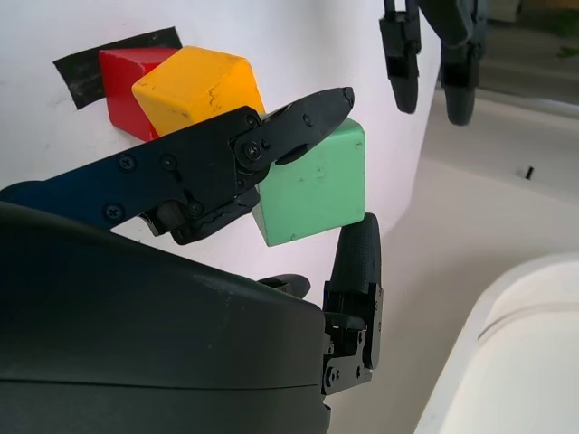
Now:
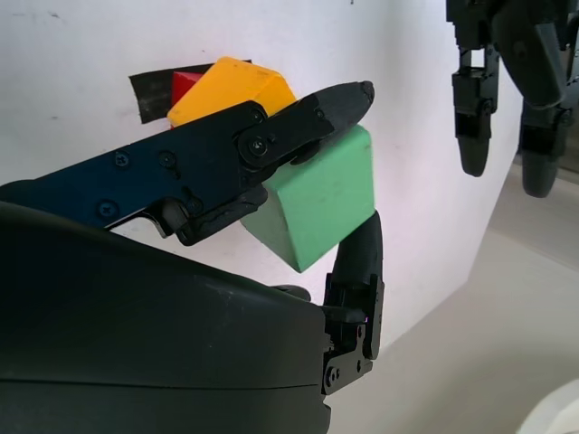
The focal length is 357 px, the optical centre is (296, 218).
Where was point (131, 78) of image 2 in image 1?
[56, 63]
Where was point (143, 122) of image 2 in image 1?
[78, 107]
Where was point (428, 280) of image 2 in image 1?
[376, 212]
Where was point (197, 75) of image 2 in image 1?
[125, 51]
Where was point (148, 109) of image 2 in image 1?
[81, 93]
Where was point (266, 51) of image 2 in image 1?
[188, 15]
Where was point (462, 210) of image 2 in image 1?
[397, 142]
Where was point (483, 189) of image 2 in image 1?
[413, 119]
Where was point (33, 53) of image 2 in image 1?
out of view
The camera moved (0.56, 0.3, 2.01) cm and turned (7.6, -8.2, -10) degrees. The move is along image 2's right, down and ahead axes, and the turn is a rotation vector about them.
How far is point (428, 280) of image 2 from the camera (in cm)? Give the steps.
In image 1: (376, 212)
Lens distortion: small
Corrected for the turn = (376, 212) rotated by (-7.6, 8.2, 10) degrees = (428, 280)
Disparity in x = 428 - 428 = 0 px, too small to triangulate
Depth by eye ≈ 67.2 cm
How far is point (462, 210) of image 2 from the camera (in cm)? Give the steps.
In image 1: (397, 142)
Lens distortion: small
Corrected for the turn = (397, 142) rotated by (-7.6, 8.2, 10) degrees = (461, 211)
Disparity in x = 461 - 462 = -1 px, too small to triangulate
Depth by eye ≈ 63.3 cm
